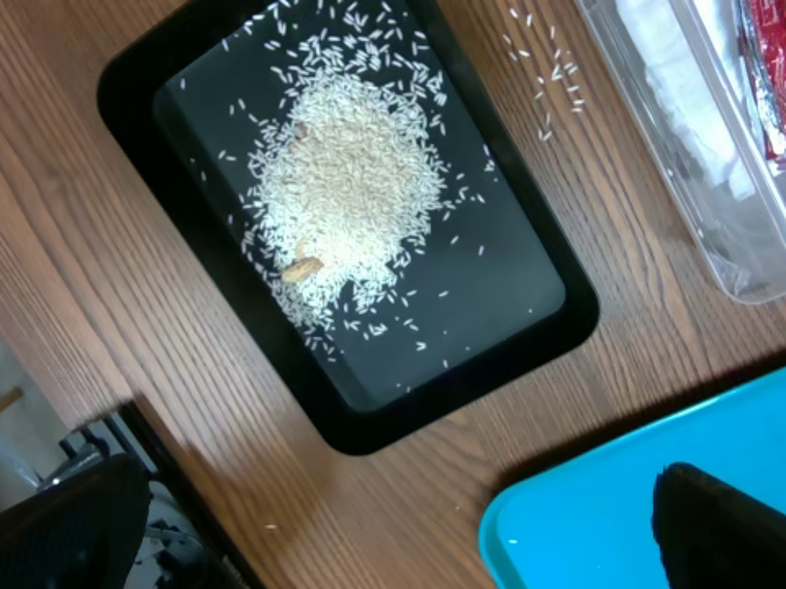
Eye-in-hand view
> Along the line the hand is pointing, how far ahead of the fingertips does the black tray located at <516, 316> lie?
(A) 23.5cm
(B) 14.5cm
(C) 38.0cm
(A) 23.5cm
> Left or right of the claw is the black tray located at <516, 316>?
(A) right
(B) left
(A) right
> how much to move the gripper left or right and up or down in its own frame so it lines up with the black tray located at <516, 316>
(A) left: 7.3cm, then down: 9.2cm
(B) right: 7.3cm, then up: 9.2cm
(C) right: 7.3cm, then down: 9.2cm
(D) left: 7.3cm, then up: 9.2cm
(C) right: 7.3cm, then down: 9.2cm
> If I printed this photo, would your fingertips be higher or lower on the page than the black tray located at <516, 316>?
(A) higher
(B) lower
(B) lower
